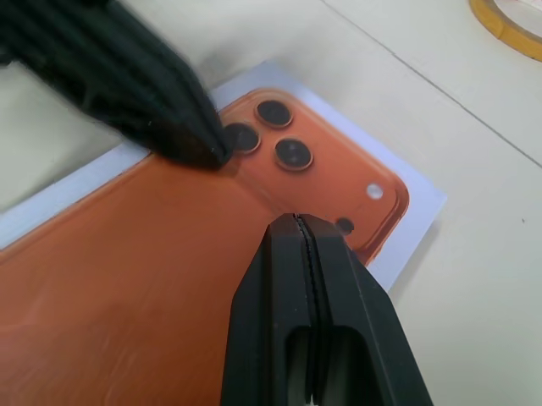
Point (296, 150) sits 130 mm from the camera.
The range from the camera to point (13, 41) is 81 mm.
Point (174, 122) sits 98 mm from the camera.
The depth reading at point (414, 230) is 125 mm.
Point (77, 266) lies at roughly 90 mm from the camera.
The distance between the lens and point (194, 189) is 109 mm.
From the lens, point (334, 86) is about 196 mm away.
